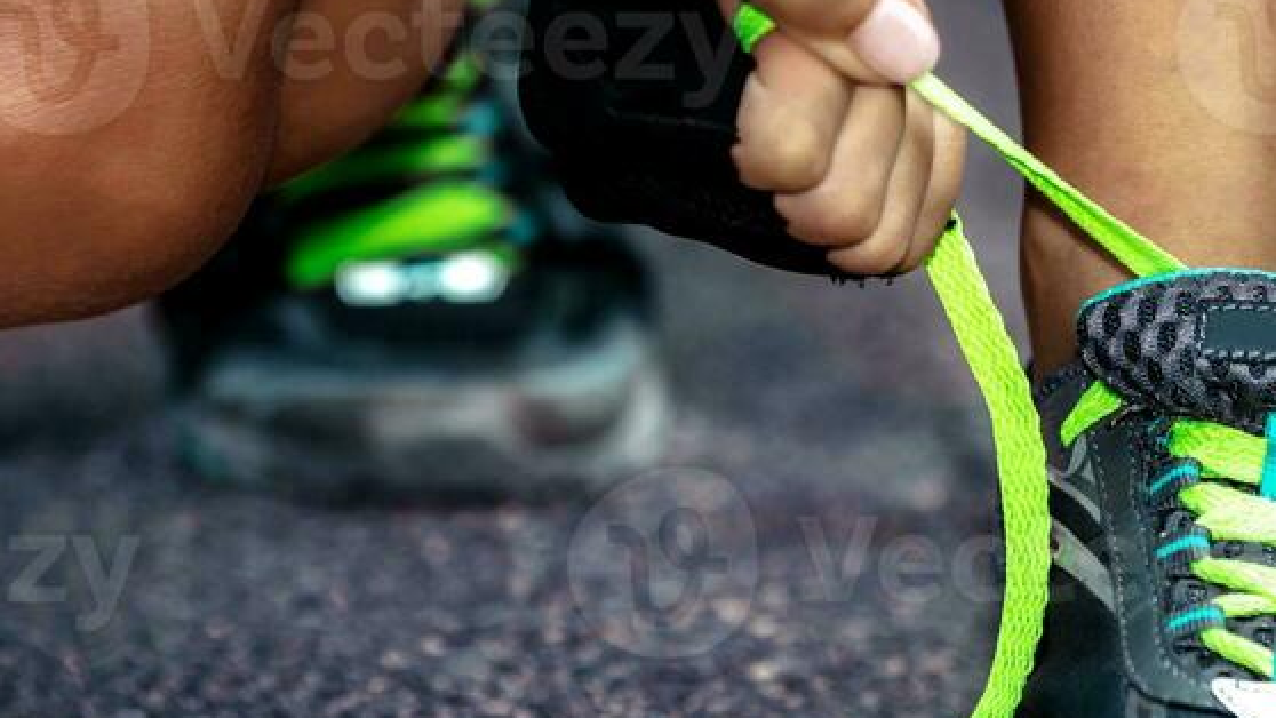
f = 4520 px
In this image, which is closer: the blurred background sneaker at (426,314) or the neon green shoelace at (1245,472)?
neon green shoelace
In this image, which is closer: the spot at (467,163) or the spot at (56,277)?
spot at (56,277)
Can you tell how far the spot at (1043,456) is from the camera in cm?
84.7
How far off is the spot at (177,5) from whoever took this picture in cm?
88.1
